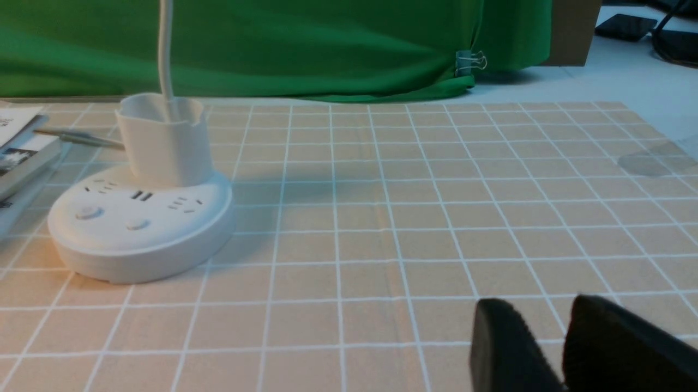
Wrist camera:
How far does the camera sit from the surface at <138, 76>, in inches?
22.9 inches.
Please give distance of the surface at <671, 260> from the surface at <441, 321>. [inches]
7.9 inches.
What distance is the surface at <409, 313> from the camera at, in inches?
13.1 inches.
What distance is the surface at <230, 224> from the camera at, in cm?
38.7 centimetres.
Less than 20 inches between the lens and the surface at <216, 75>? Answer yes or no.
No.
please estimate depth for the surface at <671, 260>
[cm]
38.8 centimetres.
